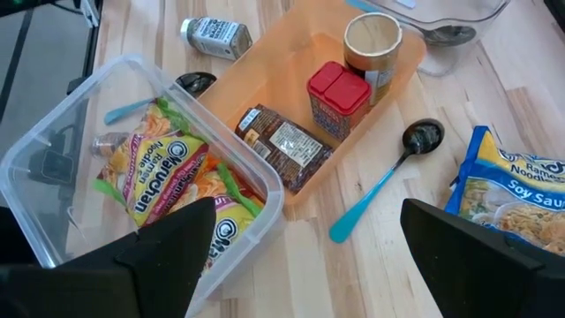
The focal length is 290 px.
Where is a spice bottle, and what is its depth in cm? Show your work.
Location: (216, 35)
Endpoints: (212, 56), (219, 19)
Size in pixels = √((219 − 212)² + (56 − 19)²) = 38 px
True size ≈ 5.7 cm
Distance from the camera = focal length × true size ÷ size in pixels = 290 × 5.7 ÷ 38 = 43.5 cm
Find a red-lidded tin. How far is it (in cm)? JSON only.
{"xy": [338, 93], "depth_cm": 31.4}
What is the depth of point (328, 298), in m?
0.321
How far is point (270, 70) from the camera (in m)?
0.436
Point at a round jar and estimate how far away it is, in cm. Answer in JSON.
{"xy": [372, 40], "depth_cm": 29.9}
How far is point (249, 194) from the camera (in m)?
0.348
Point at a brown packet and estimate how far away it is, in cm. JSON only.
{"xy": [284, 145], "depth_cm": 38.5}
